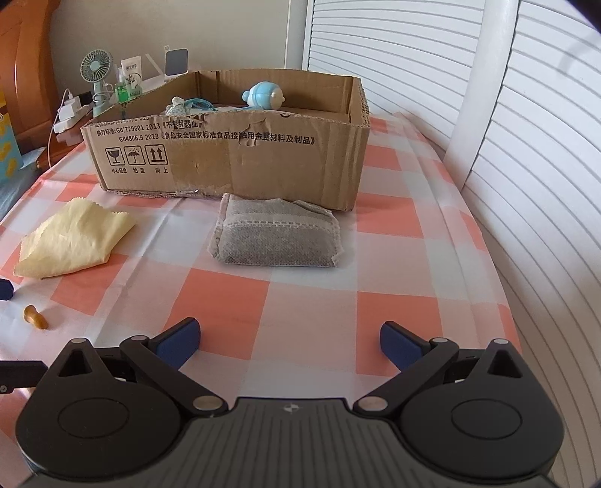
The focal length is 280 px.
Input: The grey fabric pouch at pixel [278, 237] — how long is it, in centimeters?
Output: ~9 centimeters
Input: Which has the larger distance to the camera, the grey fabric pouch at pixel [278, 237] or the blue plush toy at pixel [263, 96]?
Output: the blue plush toy
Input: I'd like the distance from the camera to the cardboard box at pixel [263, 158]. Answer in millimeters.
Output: ~189 millimeters
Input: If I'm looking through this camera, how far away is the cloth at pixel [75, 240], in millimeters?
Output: ~170 millimeters
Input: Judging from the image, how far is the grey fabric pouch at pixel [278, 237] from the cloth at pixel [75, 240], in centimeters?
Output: ~16 centimeters
